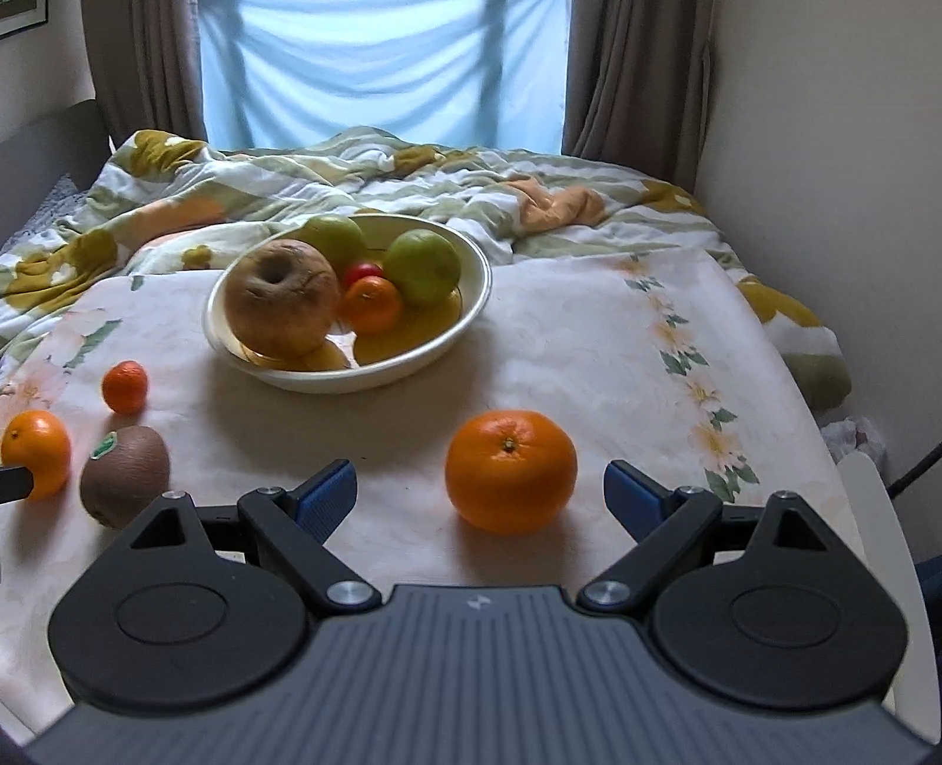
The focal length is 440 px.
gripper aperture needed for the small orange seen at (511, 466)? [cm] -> 5.5
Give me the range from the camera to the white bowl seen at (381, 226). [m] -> 0.351
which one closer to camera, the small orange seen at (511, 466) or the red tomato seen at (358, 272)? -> small orange
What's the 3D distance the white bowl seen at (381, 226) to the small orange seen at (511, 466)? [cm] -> 25.5
